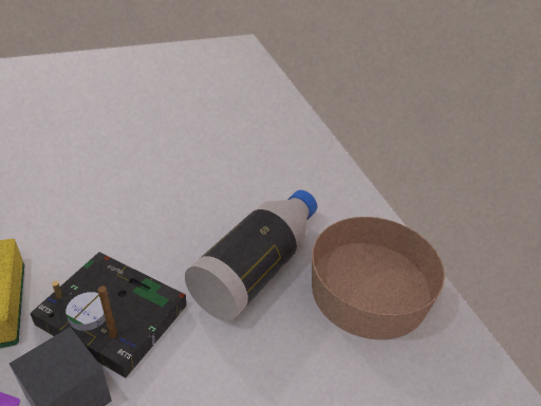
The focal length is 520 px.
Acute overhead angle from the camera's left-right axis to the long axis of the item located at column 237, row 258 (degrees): 55
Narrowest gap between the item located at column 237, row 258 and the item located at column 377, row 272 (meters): 0.014
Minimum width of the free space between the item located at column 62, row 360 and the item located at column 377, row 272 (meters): 0.188
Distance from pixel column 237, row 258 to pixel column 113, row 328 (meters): 0.114
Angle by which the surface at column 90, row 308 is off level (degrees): 0
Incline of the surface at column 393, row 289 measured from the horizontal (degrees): 0
